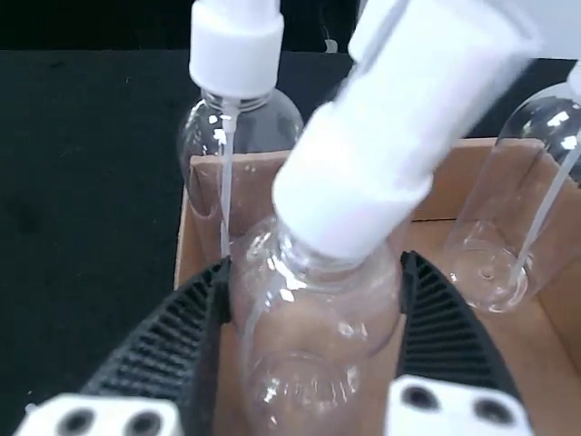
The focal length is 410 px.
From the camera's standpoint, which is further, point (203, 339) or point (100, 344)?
point (100, 344)

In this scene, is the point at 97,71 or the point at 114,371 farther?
the point at 97,71

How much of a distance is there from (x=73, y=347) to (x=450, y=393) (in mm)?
180

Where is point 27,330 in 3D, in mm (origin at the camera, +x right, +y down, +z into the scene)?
(-125, 57, 201)

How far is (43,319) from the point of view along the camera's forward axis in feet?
0.672

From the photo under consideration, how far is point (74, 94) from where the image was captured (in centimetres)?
31.8

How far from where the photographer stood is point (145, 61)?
347 millimetres

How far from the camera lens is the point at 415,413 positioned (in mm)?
75

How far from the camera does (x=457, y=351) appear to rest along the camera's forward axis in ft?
0.296

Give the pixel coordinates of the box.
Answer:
(195, 173)

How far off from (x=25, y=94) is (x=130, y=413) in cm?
32.3

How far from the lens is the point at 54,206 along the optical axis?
0.249 m

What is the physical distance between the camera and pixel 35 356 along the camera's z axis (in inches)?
7.62

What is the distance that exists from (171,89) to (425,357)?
29.2 cm

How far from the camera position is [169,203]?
0.825 ft

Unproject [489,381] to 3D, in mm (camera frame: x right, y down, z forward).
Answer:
(40, 33, 82)

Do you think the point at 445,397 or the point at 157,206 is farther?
the point at 157,206

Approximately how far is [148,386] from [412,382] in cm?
5.3
